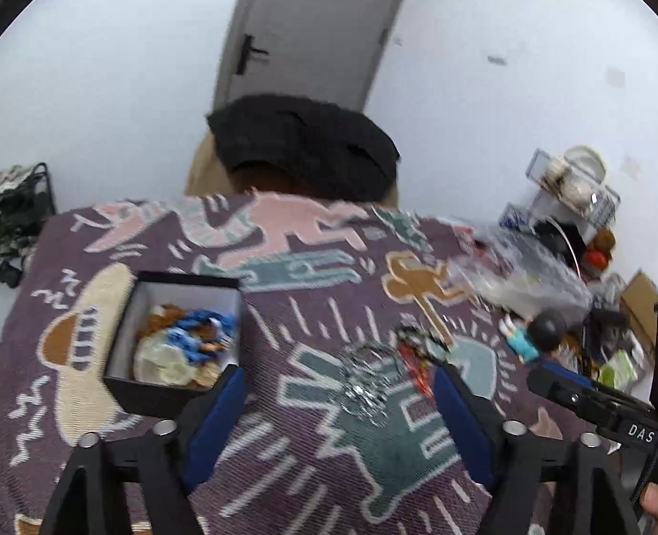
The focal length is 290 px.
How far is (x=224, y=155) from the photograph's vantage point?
54.5 centimetres

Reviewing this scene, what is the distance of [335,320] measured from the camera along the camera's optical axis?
0.327m

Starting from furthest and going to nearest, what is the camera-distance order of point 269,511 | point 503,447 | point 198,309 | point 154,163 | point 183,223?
point 154,163, point 183,223, point 198,309, point 269,511, point 503,447

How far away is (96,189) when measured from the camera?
1265 mm

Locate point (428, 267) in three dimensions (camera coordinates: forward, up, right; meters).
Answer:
(0.470, 0.002, 0.166)

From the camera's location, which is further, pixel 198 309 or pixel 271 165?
pixel 271 165

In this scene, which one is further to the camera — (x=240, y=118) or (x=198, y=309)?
(x=240, y=118)

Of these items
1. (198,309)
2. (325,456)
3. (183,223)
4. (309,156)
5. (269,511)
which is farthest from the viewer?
(309,156)

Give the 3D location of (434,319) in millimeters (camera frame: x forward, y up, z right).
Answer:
(372, -68, 141)

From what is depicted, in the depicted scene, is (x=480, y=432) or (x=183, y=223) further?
(x=183, y=223)

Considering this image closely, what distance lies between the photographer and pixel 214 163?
55.8cm

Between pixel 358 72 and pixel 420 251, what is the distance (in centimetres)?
147.9

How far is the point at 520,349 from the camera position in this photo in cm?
34.8

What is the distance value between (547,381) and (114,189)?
1.909 m

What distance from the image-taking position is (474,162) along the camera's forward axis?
987mm

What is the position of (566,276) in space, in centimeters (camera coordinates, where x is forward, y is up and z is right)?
(38.2, -0.7, 40.7)

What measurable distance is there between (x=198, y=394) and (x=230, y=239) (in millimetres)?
265

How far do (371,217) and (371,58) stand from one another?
4.816 feet

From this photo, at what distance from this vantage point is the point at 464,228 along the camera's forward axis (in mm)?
655

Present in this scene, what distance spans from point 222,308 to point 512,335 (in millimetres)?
392

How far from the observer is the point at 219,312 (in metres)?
0.266

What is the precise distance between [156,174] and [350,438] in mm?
1705

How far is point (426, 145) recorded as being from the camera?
121.0 centimetres
